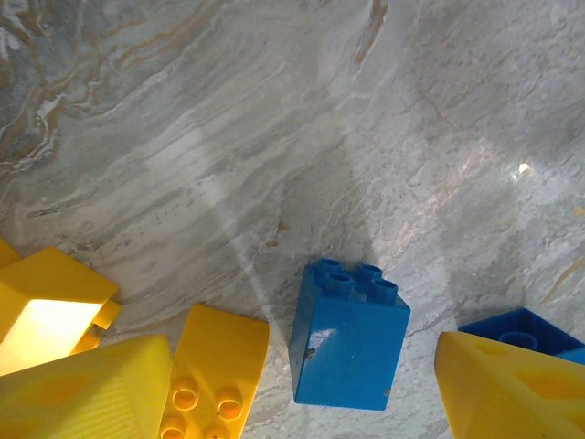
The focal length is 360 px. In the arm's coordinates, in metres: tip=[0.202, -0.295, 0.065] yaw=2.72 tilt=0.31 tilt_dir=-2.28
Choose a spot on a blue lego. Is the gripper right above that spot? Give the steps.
Blue lego: pixel (352, 315)
Where the gripper would land: (291, 297)
Gap right in the picture ≈ 0.018 m
Gap up in the picture ≈ 0.001 m
Picture right, in the arm's axes = (cos(yaw), sin(yaw)) = (cos(2.72), sin(2.72)) = (-0.912, 0.409)
Picture up, in the arm's axes = (-sin(yaw), cos(yaw)) = (-0.409, -0.912)
Move = gap right × picture right + gap up × picture up = 0.018 × (-0.912, 0.409) + 0.001 × (-0.409, -0.912) = (-0.017, 0.006) m
Target = tip + move = (0.202, -0.295) + (-0.017, 0.006) = (0.185, -0.289) m
Distance to move = √((-0.017)² + 0.006²) = 0.018 m
Lined up (within 0.02 m)? 0.018 < 0.02, so yes
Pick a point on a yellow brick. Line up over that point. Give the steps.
Yellow brick: pixel (220, 357)
Where the gripper would land: (291, 297)
Gap right in the picture ≈ -0.026 m
Gap up in the picture ≈ -0.018 m
Picture right, in the arm's axes = (cos(yaw), sin(yaw)) = (cos(2.72), sin(2.72)) = (-0.912, 0.409)
Picture up, in the arm's axes = (-sin(yaw), cos(yaw)) = (-0.409, -0.912)
Move = gap right × picture right + gap up × picture up = -0.026 × (-0.912, 0.409) + (-0.018) × (-0.409, -0.912) = (0.031, 0.006) m
Target = tip + move = (0.202, -0.295) + (0.031, 0.006) = (0.233, -0.289) m
Distance to move = √(0.031² + 0.006²) = 0.032 m
Already lined up (within 0.02 m)? 0.032 ≥ 0.02, so no
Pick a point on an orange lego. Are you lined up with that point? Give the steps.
Orange lego: pixel (53, 297)
Where the gripper would land: (291, 297)
Gap right in the picture ≈ -0.074 m
Gap up in the picture ≈ 0.009 m
Picture right, in the arm's axes = (cos(yaw), sin(yaw)) = (cos(2.72), sin(2.72)) = (-0.912, 0.409)
Picture up, in the arm's axes = (-sin(yaw), cos(yaw)) = (-0.409, -0.912)
Move = gap right × picture right + gap up × picture up = -0.074 × (-0.912, 0.409) + 0.009 × (-0.409, -0.912) = (0.064, -0.038) m
Target = tip + move = (0.202, -0.295) + (0.064, -0.038) = (0.266, -0.333) m
Distance to move = √(0.064² + (-0.038)²) = 0.074 m
Lined up (within 0.02 m)? 0.074 ≥ 0.02, so no
